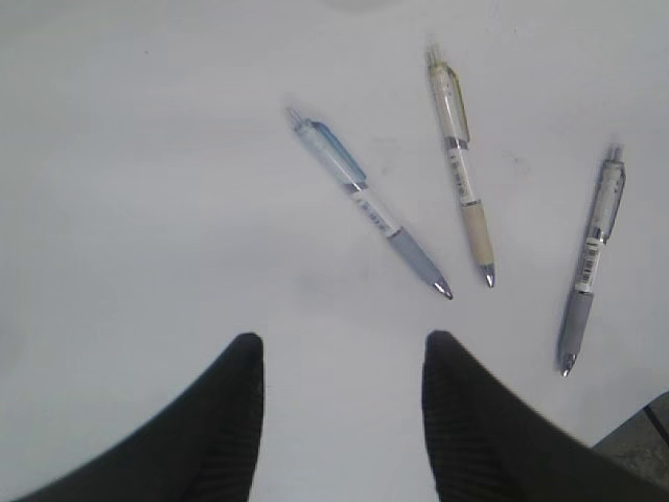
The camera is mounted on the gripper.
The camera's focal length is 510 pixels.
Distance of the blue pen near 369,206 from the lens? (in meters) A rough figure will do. 0.30 m from the camera.
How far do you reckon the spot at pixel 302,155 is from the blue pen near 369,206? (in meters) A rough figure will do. Roughly 0.05 m.
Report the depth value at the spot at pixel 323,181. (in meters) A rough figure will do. 0.30 m.
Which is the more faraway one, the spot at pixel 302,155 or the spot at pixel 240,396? I think the spot at pixel 302,155.
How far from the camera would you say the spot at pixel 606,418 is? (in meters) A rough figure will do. I'd estimate 0.34 m.
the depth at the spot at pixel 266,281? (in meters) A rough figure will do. The spot at pixel 266,281 sits about 0.30 m away.
